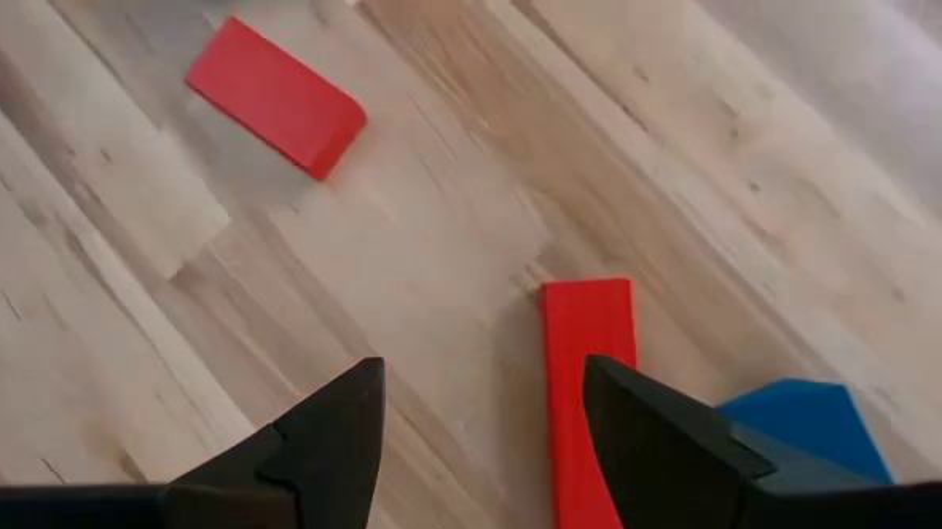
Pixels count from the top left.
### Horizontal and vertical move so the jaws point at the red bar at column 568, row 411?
It needs 1.1 inches right and 1.4 inches down.

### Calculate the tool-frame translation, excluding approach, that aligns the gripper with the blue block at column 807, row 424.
Just 3.8 inches right and 1.4 inches down.

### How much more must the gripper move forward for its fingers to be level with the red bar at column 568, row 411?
That'd be 1.6 inches.

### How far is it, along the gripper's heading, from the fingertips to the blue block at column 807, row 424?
Roughly 1.3 inches ahead of the tips.

